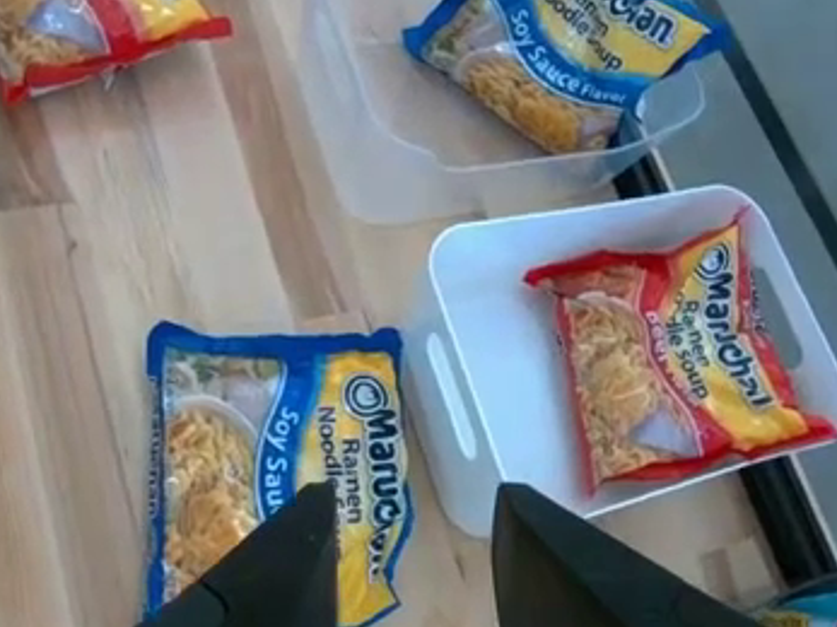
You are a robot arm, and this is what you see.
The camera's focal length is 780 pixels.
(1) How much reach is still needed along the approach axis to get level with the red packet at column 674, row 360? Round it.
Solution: 11 in in the pointing direction.
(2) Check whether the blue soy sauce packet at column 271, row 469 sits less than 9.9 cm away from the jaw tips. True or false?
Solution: false
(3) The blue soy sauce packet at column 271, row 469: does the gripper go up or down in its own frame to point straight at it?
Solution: Go down.
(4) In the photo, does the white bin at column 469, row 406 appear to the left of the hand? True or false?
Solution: false
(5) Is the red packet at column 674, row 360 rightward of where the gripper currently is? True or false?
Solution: true
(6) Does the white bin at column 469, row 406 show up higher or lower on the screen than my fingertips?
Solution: The white bin at column 469, row 406 is higher in the picture.
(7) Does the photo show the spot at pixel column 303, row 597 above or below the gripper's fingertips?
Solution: The spot at pixel column 303, row 597 appears below the gripper's fingertips in the photo.
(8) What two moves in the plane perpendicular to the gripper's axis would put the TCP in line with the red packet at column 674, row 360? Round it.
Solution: Move 6 in right and 3 in down.
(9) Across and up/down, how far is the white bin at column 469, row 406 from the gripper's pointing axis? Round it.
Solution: Go 2 in right and 3 in down.
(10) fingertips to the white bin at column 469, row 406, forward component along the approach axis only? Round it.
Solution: 8 in or so.
